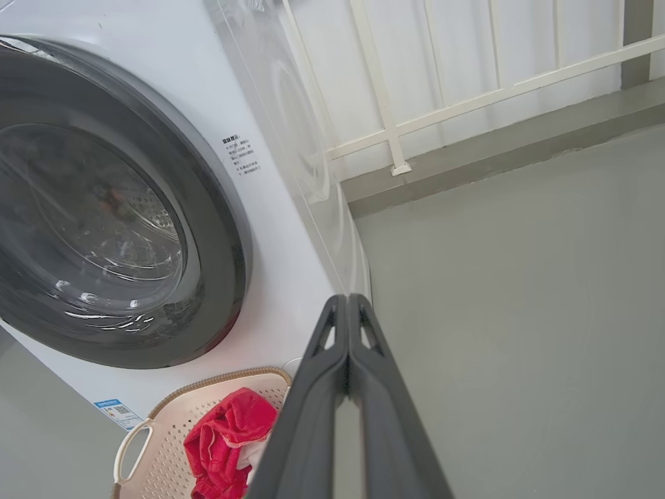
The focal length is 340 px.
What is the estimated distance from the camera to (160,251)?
21.46 inches

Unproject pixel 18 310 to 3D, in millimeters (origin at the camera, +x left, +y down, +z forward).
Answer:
(514, 99, 537)

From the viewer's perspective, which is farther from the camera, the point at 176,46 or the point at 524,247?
the point at 524,247

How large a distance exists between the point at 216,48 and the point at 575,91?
142.7 centimetres

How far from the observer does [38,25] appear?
0.365 m

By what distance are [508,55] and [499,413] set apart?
1.218 metres

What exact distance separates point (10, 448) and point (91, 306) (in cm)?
78.8

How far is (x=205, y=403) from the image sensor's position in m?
0.624

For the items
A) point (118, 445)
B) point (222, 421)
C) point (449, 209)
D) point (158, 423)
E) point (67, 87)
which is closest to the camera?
point (67, 87)

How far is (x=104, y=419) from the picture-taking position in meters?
0.860

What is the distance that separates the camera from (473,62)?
1221 millimetres

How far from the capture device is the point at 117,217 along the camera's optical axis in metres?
0.527

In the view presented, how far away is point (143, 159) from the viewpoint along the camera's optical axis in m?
0.406

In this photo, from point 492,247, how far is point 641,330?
15.56 inches

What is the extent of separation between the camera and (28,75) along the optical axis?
361 millimetres

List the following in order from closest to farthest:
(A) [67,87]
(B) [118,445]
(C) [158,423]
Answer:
1. (A) [67,87]
2. (C) [158,423]
3. (B) [118,445]

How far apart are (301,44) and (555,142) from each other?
0.932 m

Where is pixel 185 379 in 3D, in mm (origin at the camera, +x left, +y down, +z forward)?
(283, 250, 633)

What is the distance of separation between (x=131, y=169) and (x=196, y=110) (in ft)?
0.468

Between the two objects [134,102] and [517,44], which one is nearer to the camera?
[134,102]

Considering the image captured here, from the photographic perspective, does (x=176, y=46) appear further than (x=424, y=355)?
No

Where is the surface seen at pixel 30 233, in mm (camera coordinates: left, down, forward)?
(488, -26, 541)

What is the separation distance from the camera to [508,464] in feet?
1.444
